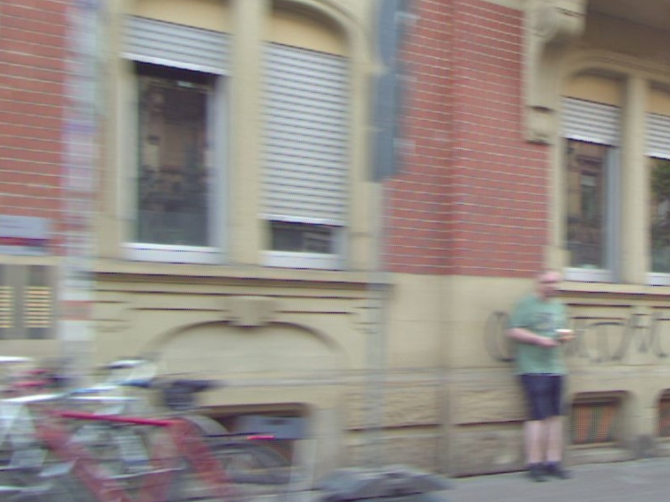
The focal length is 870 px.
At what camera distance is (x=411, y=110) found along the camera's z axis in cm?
769

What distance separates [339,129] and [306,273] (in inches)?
51.1

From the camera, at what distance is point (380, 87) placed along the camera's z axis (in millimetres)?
5538

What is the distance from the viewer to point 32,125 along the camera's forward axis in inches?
250

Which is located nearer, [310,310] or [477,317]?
[310,310]

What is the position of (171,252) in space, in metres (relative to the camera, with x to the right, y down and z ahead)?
(-1.23, 0.02, 6.94)

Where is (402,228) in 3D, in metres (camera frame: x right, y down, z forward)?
(0.60, -0.19, 7.60)

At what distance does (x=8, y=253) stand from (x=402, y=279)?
3096 mm

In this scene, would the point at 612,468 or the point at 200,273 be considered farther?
the point at 612,468

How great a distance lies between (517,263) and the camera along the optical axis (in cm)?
792

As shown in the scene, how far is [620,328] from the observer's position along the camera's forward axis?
8.46 meters

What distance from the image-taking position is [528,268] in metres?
7.99

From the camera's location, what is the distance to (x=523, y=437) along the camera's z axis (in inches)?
301

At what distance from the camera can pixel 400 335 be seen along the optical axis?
7519 millimetres

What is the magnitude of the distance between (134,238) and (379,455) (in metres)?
2.56

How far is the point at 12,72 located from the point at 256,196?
6.17ft

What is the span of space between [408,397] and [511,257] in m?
1.62

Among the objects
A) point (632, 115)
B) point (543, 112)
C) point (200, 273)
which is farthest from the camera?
point (632, 115)

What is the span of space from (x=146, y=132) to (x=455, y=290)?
21.2ft

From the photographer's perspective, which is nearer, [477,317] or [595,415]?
[477,317]

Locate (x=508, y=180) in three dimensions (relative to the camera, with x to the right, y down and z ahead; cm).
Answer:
(162, -63, 796)

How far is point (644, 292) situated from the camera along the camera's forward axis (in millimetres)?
8574

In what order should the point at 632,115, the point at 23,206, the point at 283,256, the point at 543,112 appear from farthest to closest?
the point at 632,115
the point at 543,112
the point at 283,256
the point at 23,206
